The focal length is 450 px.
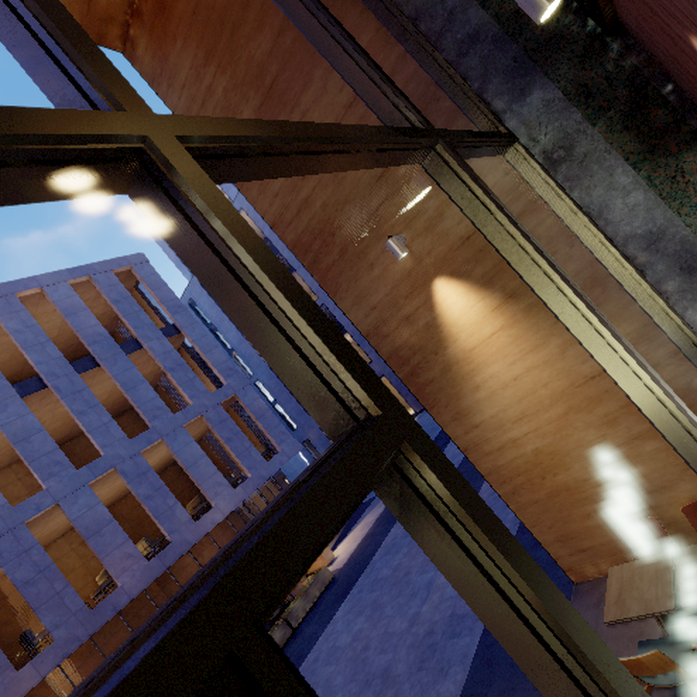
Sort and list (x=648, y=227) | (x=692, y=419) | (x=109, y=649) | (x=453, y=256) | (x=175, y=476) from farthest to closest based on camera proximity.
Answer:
(x=175, y=476), (x=109, y=649), (x=453, y=256), (x=648, y=227), (x=692, y=419)

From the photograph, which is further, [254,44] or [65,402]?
[65,402]

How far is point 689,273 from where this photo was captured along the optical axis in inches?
154

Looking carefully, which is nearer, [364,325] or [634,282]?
[634,282]

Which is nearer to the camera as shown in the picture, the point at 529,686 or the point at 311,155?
the point at 311,155

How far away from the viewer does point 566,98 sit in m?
3.92

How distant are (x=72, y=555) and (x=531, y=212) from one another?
937 inches

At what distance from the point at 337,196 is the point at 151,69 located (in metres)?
3.43

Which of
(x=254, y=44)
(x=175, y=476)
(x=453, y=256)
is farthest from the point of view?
(x=175, y=476)

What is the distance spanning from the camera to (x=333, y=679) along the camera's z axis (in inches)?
366

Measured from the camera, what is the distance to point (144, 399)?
18.9 m

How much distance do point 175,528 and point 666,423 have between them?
17589 mm

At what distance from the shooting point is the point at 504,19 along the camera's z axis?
395cm

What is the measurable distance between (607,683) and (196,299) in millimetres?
42058

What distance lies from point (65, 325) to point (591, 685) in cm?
2596

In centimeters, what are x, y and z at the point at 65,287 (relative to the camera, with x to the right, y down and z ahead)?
(-1193, -262, 1970)

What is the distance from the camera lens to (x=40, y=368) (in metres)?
17.4

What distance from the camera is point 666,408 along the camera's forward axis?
256 centimetres

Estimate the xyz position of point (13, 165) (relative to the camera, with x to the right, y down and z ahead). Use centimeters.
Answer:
(-70, -38, 98)

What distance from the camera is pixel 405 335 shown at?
5.76m

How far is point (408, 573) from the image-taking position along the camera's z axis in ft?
35.7

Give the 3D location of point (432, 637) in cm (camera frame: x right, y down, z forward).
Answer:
(149, 505, 794)

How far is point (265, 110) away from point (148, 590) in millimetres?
22690
